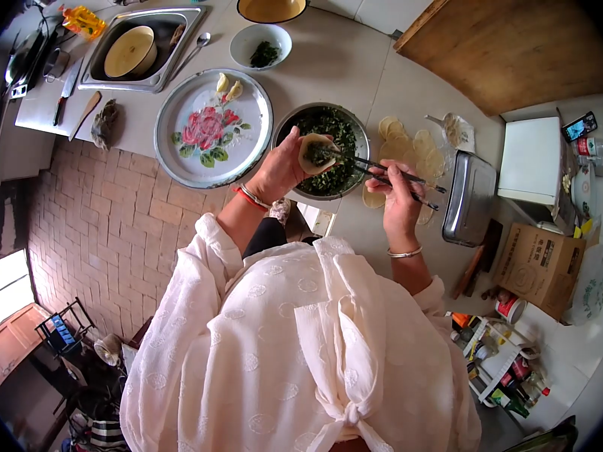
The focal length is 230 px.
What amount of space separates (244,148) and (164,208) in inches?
40.19

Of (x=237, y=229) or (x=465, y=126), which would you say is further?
(x=465, y=126)

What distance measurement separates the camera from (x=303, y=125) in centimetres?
49.1

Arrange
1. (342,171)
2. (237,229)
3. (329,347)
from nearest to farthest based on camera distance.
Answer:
1. (329,347)
2. (237,229)
3. (342,171)

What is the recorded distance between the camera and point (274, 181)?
0.365 meters

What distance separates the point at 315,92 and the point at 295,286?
1.655ft

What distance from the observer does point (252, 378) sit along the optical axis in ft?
0.504

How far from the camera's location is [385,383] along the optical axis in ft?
0.551

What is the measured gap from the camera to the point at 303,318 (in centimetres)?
20.6

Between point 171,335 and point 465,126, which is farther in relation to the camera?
point 465,126

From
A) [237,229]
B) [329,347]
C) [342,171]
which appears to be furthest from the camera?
[342,171]

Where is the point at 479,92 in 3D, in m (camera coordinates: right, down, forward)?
(0.590, -0.446, 0.500)

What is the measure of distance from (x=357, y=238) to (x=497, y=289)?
722mm

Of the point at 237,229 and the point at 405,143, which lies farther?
the point at 405,143

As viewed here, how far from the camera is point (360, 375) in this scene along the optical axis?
0.145m

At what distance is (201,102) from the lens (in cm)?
50.2

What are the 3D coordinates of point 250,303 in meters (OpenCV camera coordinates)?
(-0.050, 0.077, 0.217)

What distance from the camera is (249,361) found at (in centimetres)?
16.5

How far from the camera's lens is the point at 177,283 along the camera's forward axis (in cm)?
31.0

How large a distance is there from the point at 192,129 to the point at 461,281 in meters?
0.965

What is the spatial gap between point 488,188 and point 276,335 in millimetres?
754

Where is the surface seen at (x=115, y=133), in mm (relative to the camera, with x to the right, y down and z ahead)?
(-552, -275, 480)

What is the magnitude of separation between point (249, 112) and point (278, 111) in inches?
2.90
